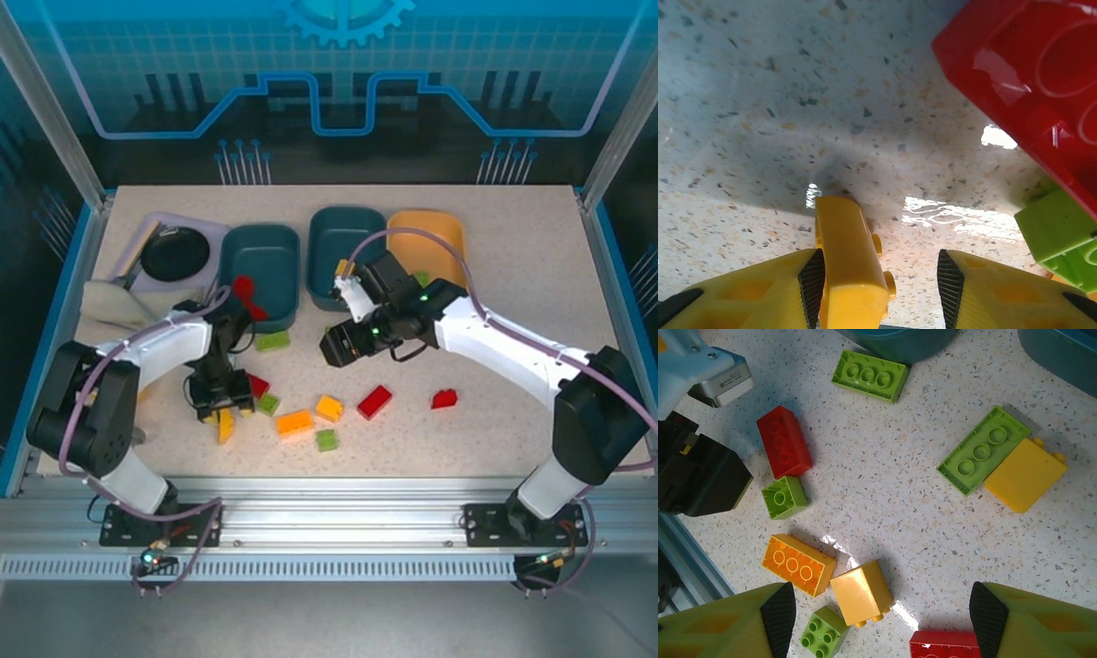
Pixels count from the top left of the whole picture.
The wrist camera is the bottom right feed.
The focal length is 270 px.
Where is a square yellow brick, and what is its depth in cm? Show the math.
Position in the image: (862, 593)
Opposite edges: (852, 569), (873, 620)
Apparent size = √((873 - 852)² + (620 - 569)²) = 55 px
True size ≈ 4.2 cm
Depth = focal length × true size / apparent size = 270 × 4.2 / 55 = 20.6 cm
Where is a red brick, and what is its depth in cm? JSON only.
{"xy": [942, 646], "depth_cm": 19.3}
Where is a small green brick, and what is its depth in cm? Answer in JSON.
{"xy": [820, 635], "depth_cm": 23.0}
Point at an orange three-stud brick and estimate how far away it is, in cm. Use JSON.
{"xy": [799, 564], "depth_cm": 23.7}
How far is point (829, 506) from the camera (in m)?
0.25
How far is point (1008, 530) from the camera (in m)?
0.20
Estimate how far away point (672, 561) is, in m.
0.33
